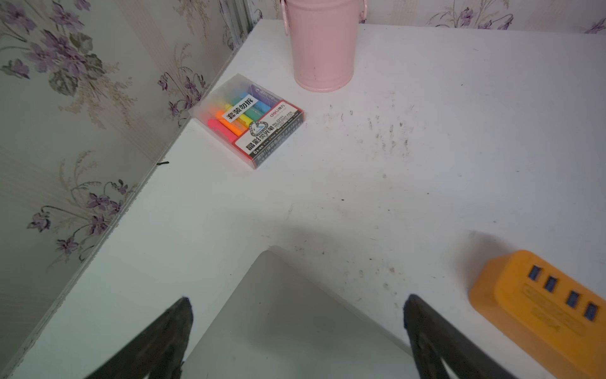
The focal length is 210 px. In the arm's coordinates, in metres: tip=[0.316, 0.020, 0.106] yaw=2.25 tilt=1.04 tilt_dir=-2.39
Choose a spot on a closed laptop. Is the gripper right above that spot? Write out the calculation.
Closed laptop: at (288, 321)
Going straight down, the gripper lands at: (315, 318)
Offset right in the image ≈ -0.022 m
Offset up in the image ≈ -0.002 m
Image right, in the arm's axes = (cos(yaw), sin(yaw)) = (cos(2.25), sin(2.25)) = (-0.628, 0.778)
Image up, in the arm's axes = (-sin(yaw), cos(yaw)) = (-0.778, -0.628)
Move = offset right × image right + offset up × image up = -0.022 × (-0.628, 0.778) + (-0.002) × (-0.778, -0.628) = (0.015, -0.016) m
Goal = tip + move = (0.316, 0.020) + (0.015, -0.016) = (0.331, 0.004) m
Length of the move = √(0.015² + (-0.016)²) = 0.022 m
Lined up (within 0.02 m)? 0.022 ≥ 0.02, so no
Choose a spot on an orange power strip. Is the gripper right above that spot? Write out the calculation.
Orange power strip: at (540, 312)
Going straight down, the gripper lands at: (315, 318)
Offset right in the image ≈ 0.152 m
Offset up in the image ≈ 0.001 m
Image right, in the arm's axes = (cos(yaw), sin(yaw)) = (cos(2.25), sin(2.25)) = (-0.628, 0.778)
Image up, in the arm's axes = (-sin(yaw), cos(yaw)) = (-0.778, -0.628)
Move = offset right × image right + offset up × image up = 0.152 × (-0.628, 0.778) + 0.001 × (-0.778, -0.628) = (-0.096, 0.118) m
Goal = tip + move = (0.316, 0.020) + (-0.096, 0.118) = (0.220, 0.138) m
Length of the move = √((-0.096)² + 0.118²) = 0.152 m
Lined up (within 0.02 m)? 0.152 ≥ 0.02, so no
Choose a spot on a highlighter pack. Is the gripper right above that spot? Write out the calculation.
Highlighter pack: at (252, 121)
Going straight down, the gripper lands at: (315, 318)
Offset right in the image ≈ -0.075 m
Offset up in the image ≈ 0.220 m
Image right, in the arm's axes = (cos(yaw), sin(yaw)) = (cos(2.25), sin(2.25)) = (-0.628, 0.778)
Image up, in the arm's axes = (-sin(yaw), cos(yaw)) = (-0.778, -0.628)
Move = offset right × image right + offset up × image up = -0.075 × (-0.628, 0.778) + 0.220 × (-0.778, -0.628) = (-0.124, -0.197) m
Goal = tip + move = (0.316, 0.020) + (-0.124, -0.197) = (0.192, -0.177) m
Length of the move = √((-0.124)² + (-0.197)²) = 0.233 m
Lined up (within 0.02 m)? 0.233 ≥ 0.02, so no
